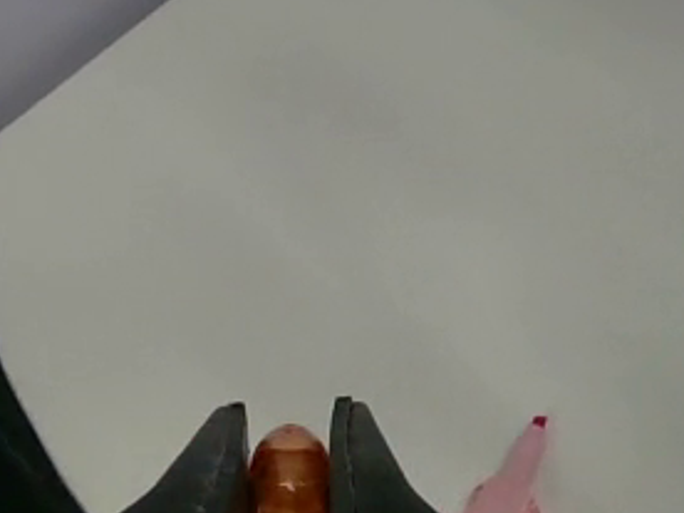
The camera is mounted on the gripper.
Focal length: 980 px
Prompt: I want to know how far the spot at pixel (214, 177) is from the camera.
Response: roughly 0.525 m

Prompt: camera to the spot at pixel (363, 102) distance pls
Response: roughly 0.519 m

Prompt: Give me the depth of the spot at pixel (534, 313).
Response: roughly 0.414 m

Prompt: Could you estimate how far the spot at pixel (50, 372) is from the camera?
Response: roughly 0.484 m

